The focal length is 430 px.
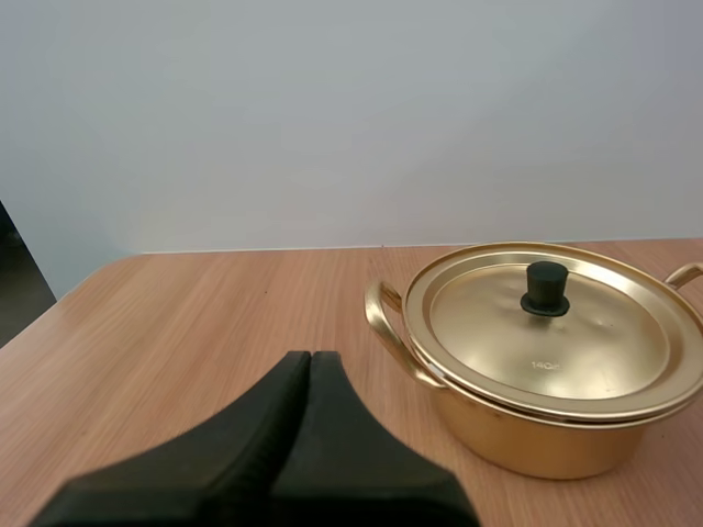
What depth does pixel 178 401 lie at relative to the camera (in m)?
0.308

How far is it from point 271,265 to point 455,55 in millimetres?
284

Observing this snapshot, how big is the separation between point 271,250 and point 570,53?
369 mm

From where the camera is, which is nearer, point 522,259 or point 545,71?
point 522,259

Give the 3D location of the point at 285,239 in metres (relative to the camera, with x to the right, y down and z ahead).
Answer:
(-0.088, -0.027, 0.505)

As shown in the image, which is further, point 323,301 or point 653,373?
point 323,301

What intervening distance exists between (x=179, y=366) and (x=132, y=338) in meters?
0.068

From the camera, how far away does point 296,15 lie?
0.386m

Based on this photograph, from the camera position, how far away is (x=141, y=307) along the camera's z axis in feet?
1.371

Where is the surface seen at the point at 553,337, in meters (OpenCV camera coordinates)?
(0.106, 0.041, 0.233)

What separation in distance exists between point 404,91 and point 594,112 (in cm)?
18.7

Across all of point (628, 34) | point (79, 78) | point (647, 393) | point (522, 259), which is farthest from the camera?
point (79, 78)

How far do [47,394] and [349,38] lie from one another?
389 millimetres

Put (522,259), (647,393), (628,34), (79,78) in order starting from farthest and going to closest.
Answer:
1. (79,78)
2. (628,34)
3. (522,259)
4. (647,393)

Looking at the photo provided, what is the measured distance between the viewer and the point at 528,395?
20.3 centimetres

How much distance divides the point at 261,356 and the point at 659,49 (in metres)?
0.444

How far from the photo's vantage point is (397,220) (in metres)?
0.485

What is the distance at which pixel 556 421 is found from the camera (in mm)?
192

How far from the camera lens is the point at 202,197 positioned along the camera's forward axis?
483 millimetres

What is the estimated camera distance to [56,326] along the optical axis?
15.69 inches

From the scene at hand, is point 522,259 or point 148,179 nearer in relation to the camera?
point 522,259

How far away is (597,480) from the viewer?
236mm

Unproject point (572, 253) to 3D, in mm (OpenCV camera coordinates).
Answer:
(156, -7, 311)
